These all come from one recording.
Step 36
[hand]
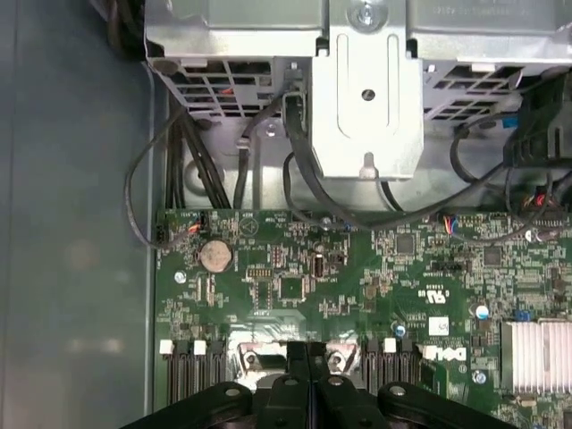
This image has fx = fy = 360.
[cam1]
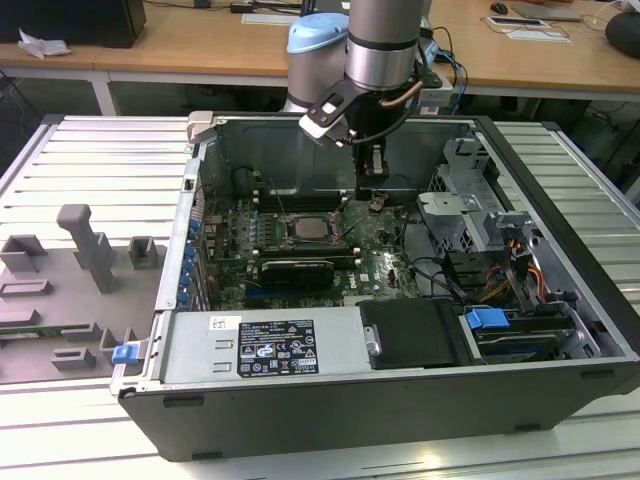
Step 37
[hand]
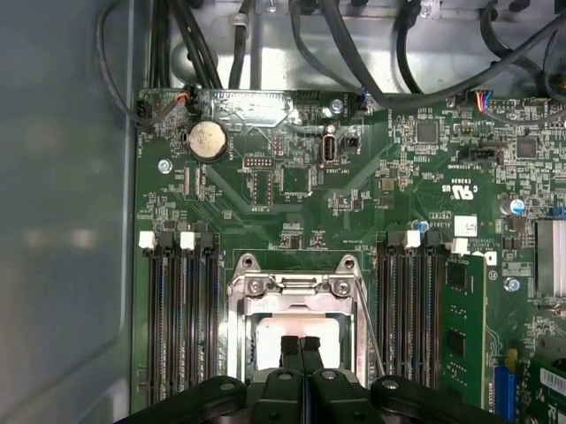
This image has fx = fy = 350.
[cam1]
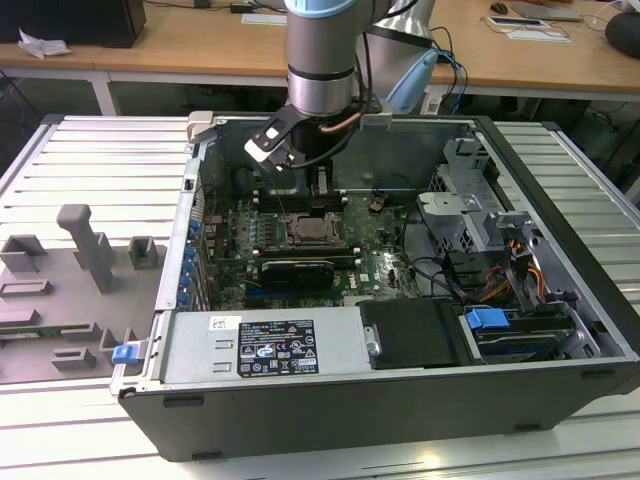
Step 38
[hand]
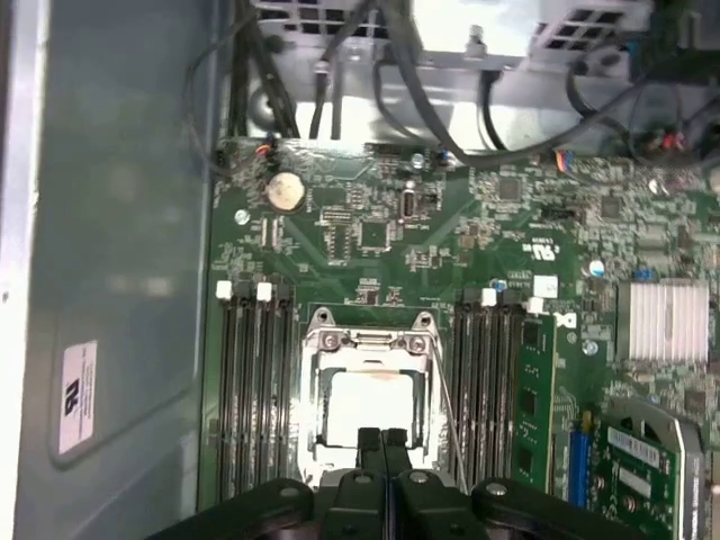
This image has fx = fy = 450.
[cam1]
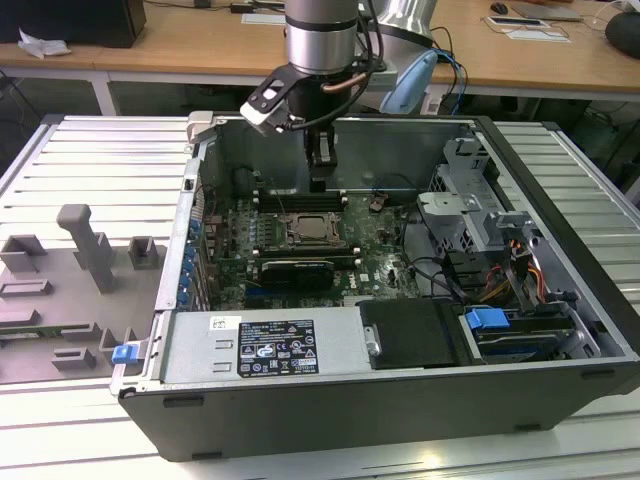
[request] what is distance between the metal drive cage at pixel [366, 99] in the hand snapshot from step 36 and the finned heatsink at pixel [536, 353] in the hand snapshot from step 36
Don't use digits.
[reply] one hundred ninety-five millimetres
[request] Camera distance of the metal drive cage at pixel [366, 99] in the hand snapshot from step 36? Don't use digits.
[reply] one hundred fifty-three millimetres
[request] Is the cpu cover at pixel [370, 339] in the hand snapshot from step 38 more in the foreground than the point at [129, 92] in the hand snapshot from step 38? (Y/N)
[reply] N
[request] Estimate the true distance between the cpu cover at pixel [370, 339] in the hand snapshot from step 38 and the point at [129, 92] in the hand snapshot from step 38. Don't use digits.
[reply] one hundred fifty-five millimetres
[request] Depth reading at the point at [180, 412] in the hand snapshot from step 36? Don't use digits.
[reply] ninety-two millimetres
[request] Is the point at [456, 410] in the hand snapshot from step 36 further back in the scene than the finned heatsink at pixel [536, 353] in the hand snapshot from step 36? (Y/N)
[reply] N
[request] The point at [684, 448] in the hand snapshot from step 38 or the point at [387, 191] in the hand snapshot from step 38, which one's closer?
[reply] the point at [684, 448] in the hand snapshot from step 38
